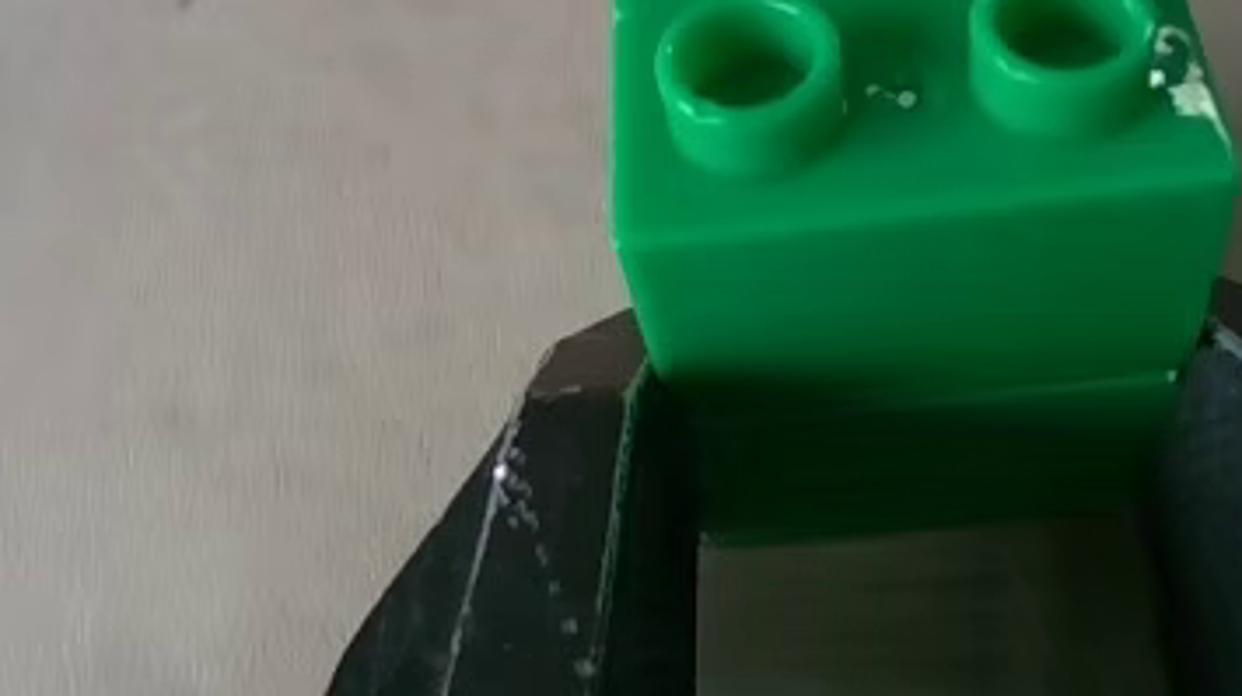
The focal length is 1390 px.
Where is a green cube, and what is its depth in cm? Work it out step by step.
Position in the image: (928, 173)
Edges: (613, 182), (1218, 112)
Span in pixels = sqrt((1218 - 613)^2 + (182 - 112)^2) = 609 px
True span: about 3.3 cm
Depth = focal length * true span / span in pixels = 1390 * 3.3 / 609 = 7.5 cm
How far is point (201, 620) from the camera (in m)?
0.099
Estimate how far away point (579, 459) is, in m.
0.077
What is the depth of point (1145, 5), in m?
0.076
